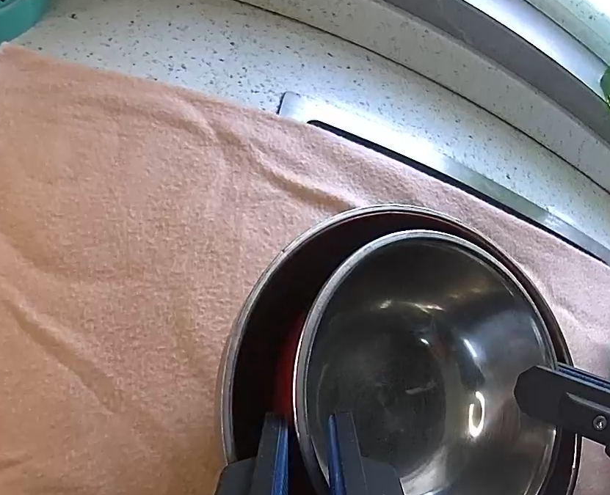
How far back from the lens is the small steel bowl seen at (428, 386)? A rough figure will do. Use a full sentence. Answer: From the lens, the small steel bowl seen at (428, 386) is about 17cm away.
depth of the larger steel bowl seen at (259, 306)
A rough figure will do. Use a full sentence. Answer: Looking through the camera, the larger steel bowl seen at (259, 306) is about 13cm away.
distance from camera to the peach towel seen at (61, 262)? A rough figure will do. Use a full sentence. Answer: The peach towel seen at (61, 262) lies at roughly 18cm from the camera.
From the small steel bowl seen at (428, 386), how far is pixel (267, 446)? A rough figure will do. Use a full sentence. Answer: Measured in 3D, the distance from the small steel bowl seen at (428, 386) to pixel (267, 446) is 9cm.
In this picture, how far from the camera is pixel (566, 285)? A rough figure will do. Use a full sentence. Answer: The range from the camera to pixel (566, 285) is 29cm.
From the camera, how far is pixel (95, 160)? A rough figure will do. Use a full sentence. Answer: Pixel (95, 160) lies at roughly 20cm from the camera.
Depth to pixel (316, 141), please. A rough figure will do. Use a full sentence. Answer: In this image, the depth of pixel (316, 141) is roughly 26cm.
